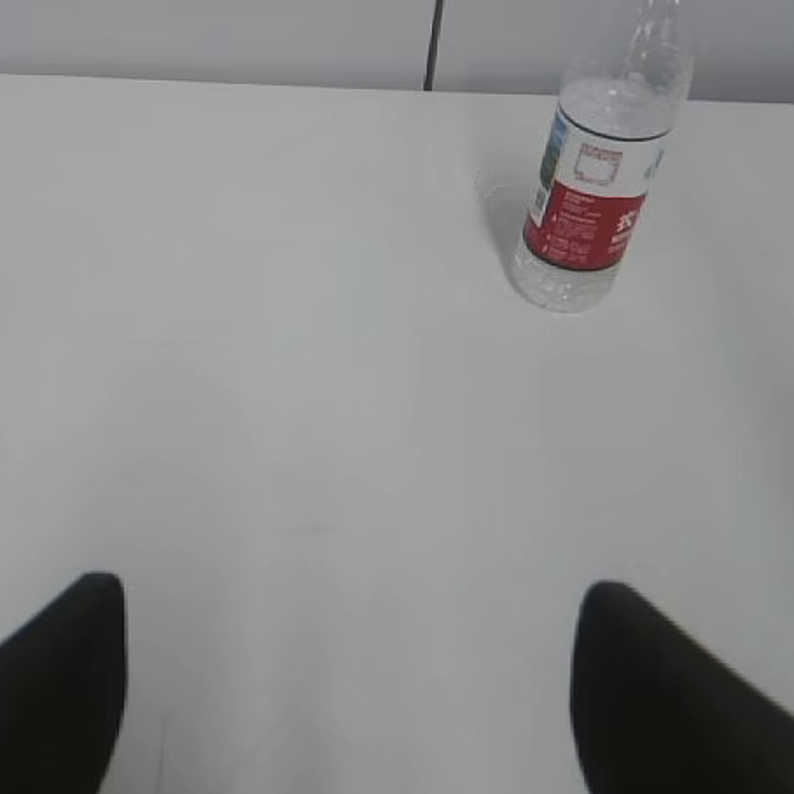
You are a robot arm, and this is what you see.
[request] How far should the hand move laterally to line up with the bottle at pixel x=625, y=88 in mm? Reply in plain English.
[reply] Maybe 132 mm to the right.
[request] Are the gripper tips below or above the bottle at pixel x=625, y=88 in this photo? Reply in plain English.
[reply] In the photo, the gripper tips are below the bottle at pixel x=625, y=88.
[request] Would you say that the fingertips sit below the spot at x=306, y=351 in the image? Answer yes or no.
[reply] Yes.
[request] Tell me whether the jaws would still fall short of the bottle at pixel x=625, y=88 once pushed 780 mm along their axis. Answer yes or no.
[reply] no
